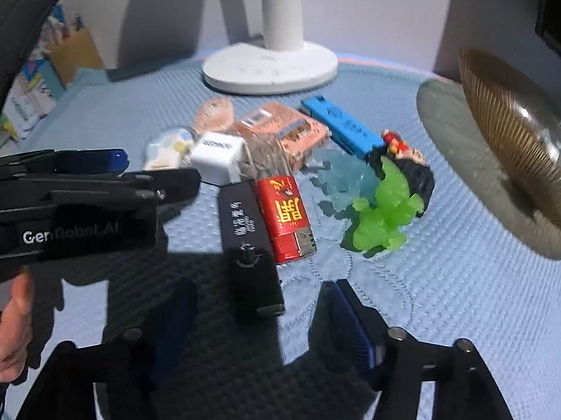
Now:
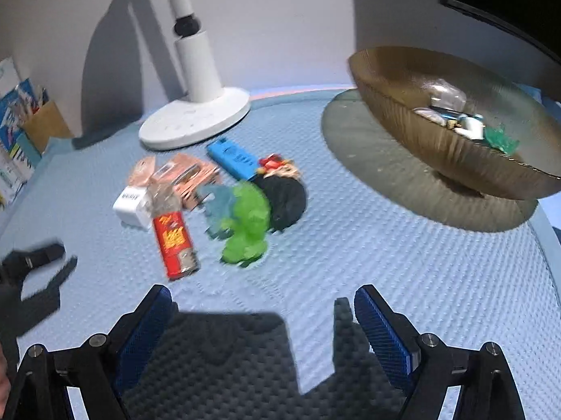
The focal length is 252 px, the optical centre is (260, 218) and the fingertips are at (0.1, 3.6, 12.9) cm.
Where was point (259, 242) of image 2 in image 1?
[394, 231]
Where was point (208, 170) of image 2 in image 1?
[319, 130]
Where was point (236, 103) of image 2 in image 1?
[325, 62]
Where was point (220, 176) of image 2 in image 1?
[327, 140]
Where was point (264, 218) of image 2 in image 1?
[417, 210]
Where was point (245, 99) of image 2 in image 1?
[334, 60]
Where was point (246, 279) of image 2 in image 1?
[372, 271]
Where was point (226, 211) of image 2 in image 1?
[356, 188]
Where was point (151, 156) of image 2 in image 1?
[224, 98]
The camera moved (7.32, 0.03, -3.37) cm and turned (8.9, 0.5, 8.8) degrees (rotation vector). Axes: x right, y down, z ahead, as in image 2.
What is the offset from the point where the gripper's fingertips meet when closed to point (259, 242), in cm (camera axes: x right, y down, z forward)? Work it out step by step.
In image 1: (394, 231)
Lens distortion: too large to triangulate
Estimated depth ≈ 15.2 cm
Right of the camera = (x − centre x) × depth ÷ focal length = (259 − 260) × 15.2 ÷ 252 = -0.1 cm
Down from the camera = (y − centre y) × depth ÷ focal length = (242 − 218) × 15.2 ÷ 252 = 1.4 cm
From the fingertips = (right, down, depth) − fingertips = (-0.1, 1.4, 15.2) − (0.1, 3.6, 12.9) = (-0.2, -2.2, 2.3) cm
If I closed now, would that point be between the fingertips? no
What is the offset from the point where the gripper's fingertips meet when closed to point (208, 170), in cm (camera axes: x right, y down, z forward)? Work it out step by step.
In image 1: (319, 130)
Lens distortion: small
Without the rotation = (319, 130) rotated by (-8.9, -0.5, -8.8) degrees = (304, 165)
Shift in x = 304 − 208 = 96 px
Pixels from centre = 304 − 260 = 44 px
Depth = (focal length × move right − pixels from centre × move ahead) ÷ shift = (252 × 7.32 − 44 × (-3.37)) ÷ 96 = (1844.64 − (-148.28)) ÷ 96 = 1992.92 ÷ 96 = 20.8 cm
Right of the camera ≈ -4.4 cm
Down from the camera ≈ -4.1 cm
From the fingertips = (right, down, depth) − fingertips = (-4.4, -4.1, 20.8) − (0.1, 3.6, 12.9) = (-4.5, -7.7, 7.9) cm
If I closed now, would that point be between the fingertips? no
